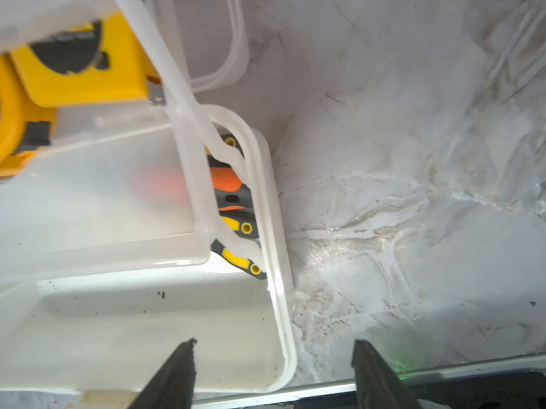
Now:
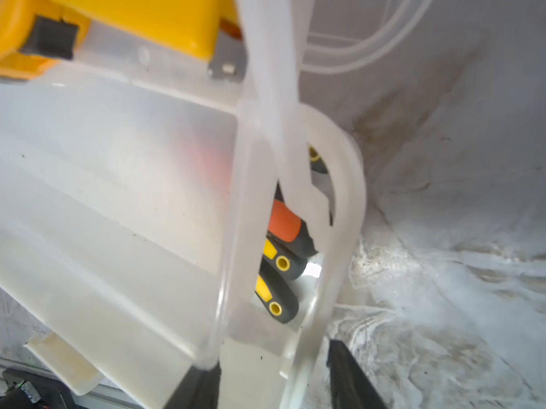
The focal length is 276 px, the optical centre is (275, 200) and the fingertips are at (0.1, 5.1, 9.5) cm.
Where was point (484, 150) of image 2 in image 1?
[306, 170]
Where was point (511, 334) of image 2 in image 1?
[338, 275]
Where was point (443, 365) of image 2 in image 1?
[309, 306]
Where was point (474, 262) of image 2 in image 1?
[313, 236]
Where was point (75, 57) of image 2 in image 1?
[51, 142]
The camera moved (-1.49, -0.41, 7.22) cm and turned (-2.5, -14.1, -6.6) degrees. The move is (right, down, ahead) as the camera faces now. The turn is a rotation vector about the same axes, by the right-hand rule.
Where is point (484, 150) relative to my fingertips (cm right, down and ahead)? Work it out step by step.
Same point in image 1: (306, 170)
Lens distortion: small
Without the rotation = (306, 170) rotated by (2.5, 14.1, 6.6) degrees = (383, 164)
Shift in x = 383 - 484 = -101 px
Pixels from centre = 383 - 275 = 108 px
Depth = (focal length × move right - pixels from centre × move ahead) / shift = (276 × (-1.49) - 108 × 7.22) / (-101) = (-411.24 - 779.76) / (-101) = -1191 / (-101) = 11.8 cm
Right of the camera ≈ 9.0 cm
Down from the camera ≈ -2.0 cm
From the fingertips = (right, down, depth) - fingertips = (9.0, -2.0, 11.8) - (0.1, 5.1, 9.5) = (8.9, -7.1, 2.3) cm
Between the fingers? no
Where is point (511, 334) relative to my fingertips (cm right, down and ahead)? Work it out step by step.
Same point in image 1: (338, 275)
Lens distortion: small
Without the rotation = (338, 275) rotated by (2.5, 14.1, 6.6) degrees = (404, 280)
Shift in x = 404 - 511 = -107 px
Pixels from centre = 404 - 275 = 129 px
Depth = (focal length × move right - pixels from centre × move ahead) / shift = (276 × (-1.49) - 129 × 7.22) / (-107) = (-411.24 - 931.38) / (-107) = -1342.62 / (-107) = 12.5 cm
Right of the camera ≈ 10.7 cm
Down from the camera ≈ 5.7 cm
From the fingertips = (right, down, depth) - fingertips = (10.7, 5.7, 12.5) - (0.1, 5.1, 9.5) = (10.6, 0.6, 3.0) cm
Between the fingers? no
